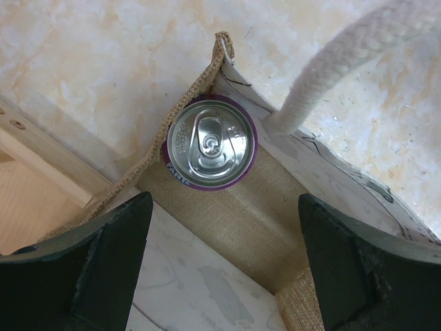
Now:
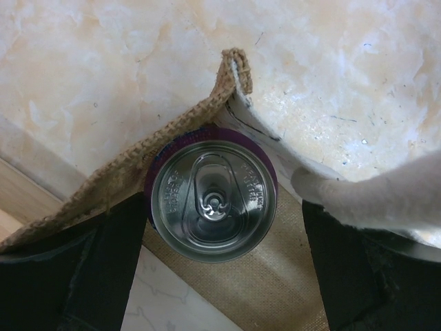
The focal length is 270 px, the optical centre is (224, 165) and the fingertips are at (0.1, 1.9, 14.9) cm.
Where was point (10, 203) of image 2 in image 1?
[51, 158]
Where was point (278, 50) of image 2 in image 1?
[264, 42]
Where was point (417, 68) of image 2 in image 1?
[378, 58]
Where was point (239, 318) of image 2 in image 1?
[235, 260]
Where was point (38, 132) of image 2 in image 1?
[67, 106]
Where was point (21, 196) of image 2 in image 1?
[57, 155]
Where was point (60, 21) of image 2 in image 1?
[87, 16]
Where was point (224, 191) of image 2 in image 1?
[218, 136]
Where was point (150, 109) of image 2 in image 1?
[159, 89]
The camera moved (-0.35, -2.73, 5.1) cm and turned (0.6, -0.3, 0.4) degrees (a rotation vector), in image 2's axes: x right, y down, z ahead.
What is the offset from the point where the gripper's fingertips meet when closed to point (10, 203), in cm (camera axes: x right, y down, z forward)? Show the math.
In image 1: (51, 158)
Lens distortion: small
With the camera's turn undone = (51, 158) rotated by (-0.6, 0.3, -0.4) degrees = (53, 162)
Shift in x = 53 - 10 = 43 px
Pixels from centre = 53 - 224 = -171 px
Depth = (focal length * move right - pixels from centre * move ahead) / shift = (270 * (-0.35) - (-171) * 5.1) / 43 = (-94.5 - (-872.1)) / 43 = 777.6 / 43 = 18.1 cm
Right of the camera ≈ -14.5 cm
Down from the camera ≈ 2.5 cm
From the fingertips = (right, down, depth) - fingertips = (-14.5, 2.5, 18.1) - (0.1, 1.9, 14.9) = (-14.6, 0.6, 3.2) cm
Would the fingertips close on that exact spot? no
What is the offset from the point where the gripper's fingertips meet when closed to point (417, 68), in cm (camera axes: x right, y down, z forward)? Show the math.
In image 1: (378, 58)
Lens distortion: small
With the camera's turn undone = (378, 58) rotated by (-0.6, 0.3, -0.4) degrees = (379, 60)
Shift in x = 379 - 417 = -38 px
Pixels from centre = 379 - 224 = 155 px
Depth = (focal length * move right - pixels from centre * move ahead) / shift = (270 * (-0.35) - 155 * 5.1) / (-38) = (-94.5 - 790.5) / (-38) = -885 / (-38) = 23.3 cm
Right of the camera ≈ 16.9 cm
Down from the camera ≈ -8.5 cm
From the fingertips = (right, down, depth) - fingertips = (16.9, -8.5, 23.3) - (0.1, 1.9, 14.9) = (16.8, -10.4, 8.4) cm
Would the fingertips close on that exact spot? no
